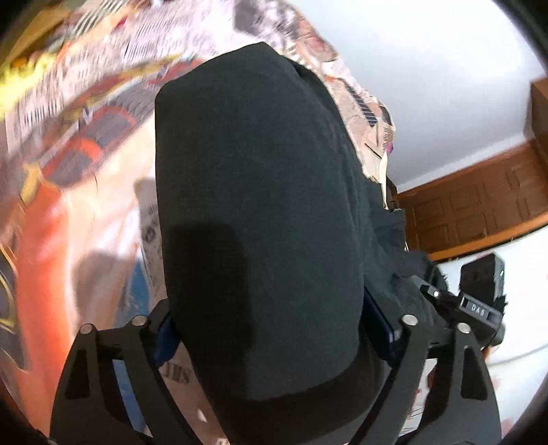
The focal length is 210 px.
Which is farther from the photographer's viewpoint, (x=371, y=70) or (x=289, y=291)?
(x=371, y=70)

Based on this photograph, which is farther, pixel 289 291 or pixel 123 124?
pixel 123 124

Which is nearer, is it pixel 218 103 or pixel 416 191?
pixel 218 103

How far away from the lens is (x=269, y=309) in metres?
0.070

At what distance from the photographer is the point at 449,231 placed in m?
1.448

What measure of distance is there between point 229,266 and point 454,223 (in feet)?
7.071

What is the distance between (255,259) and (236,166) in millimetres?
35

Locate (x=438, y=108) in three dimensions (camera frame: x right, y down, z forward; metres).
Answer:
(1.259, -0.864, 1.072)

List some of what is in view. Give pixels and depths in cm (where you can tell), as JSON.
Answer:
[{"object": "white wall", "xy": [428, 86], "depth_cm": 94.0}, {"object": "black garment", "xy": [257, 192], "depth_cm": 7.6}, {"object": "printed bedspread", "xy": [86, 144]}]

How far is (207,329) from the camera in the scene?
0.228 ft

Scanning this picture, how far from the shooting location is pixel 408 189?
6.452ft

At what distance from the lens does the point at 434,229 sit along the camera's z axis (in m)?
1.591

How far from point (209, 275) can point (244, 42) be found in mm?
381

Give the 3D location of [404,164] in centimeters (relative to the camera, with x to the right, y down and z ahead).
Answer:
(128.5, -56.5, 175.3)

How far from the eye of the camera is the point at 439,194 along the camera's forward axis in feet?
5.326

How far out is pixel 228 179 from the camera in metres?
0.076

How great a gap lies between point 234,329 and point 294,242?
3.9 centimetres

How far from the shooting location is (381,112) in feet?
1.994
